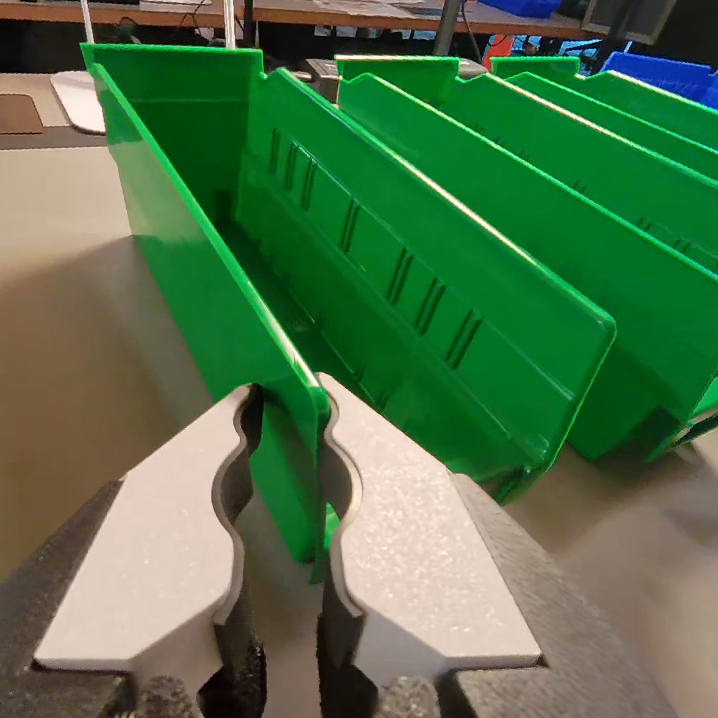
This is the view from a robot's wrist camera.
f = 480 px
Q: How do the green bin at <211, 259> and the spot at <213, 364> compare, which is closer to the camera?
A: The green bin at <211, 259> is nearer.
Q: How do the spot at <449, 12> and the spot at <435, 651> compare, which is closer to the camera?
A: The spot at <435, 651> is nearer.
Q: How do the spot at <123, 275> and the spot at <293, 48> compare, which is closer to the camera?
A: The spot at <123, 275> is nearer.
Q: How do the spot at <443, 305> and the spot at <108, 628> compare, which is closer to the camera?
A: The spot at <108, 628> is nearer.
